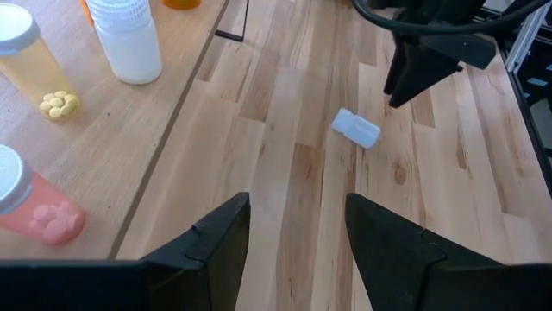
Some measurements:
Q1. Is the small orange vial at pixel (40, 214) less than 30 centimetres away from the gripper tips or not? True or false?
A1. true

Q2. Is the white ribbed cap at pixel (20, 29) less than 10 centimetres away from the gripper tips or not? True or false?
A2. false

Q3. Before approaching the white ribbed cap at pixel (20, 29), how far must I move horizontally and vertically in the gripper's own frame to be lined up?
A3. left 12.8 centimetres, up 6.7 centimetres

